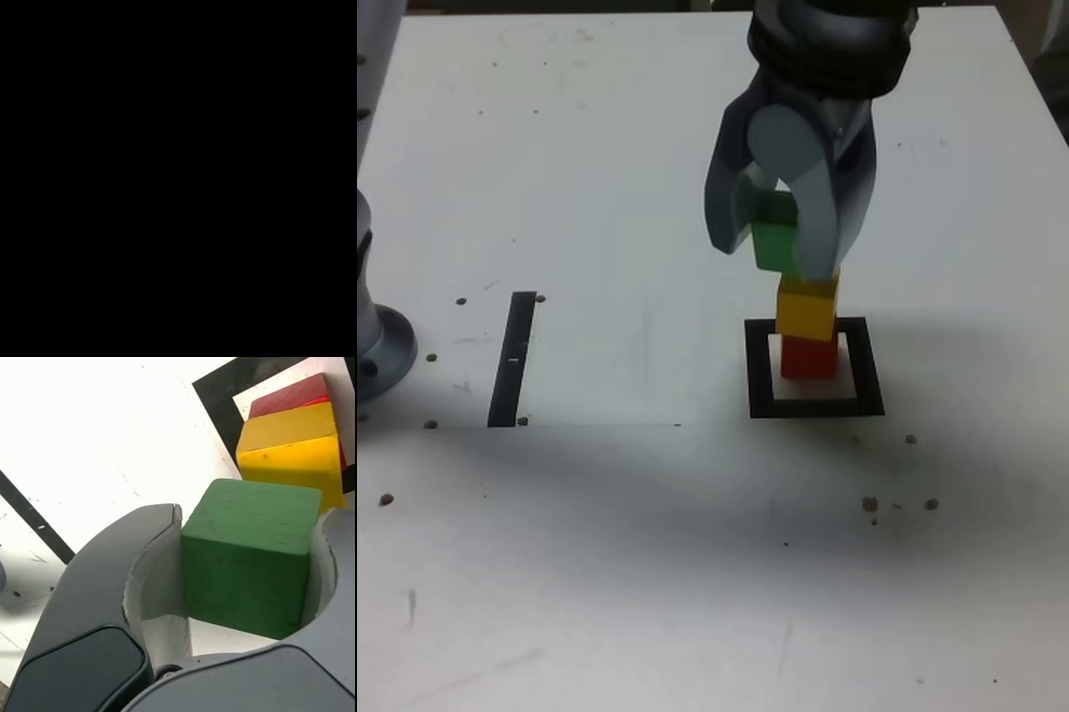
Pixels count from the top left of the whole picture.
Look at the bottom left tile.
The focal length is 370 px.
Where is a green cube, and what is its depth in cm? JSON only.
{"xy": [254, 553], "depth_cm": 10.3}
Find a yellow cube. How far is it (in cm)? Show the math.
Pixel: (293, 454)
Edges: (241, 474), (339, 453)
Size in pixels = sqrt((339 - 241)**2 + (474 - 453)**2) = 100 px
Real size ~ 4.0 cm
Depth = focal length * real size / size in pixels = 370 * 4.0 / 100 = 14.8 cm
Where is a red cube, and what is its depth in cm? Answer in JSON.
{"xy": [293, 396], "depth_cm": 19.0}
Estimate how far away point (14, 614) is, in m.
0.42
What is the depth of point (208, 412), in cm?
22.7
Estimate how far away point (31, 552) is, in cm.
34.5
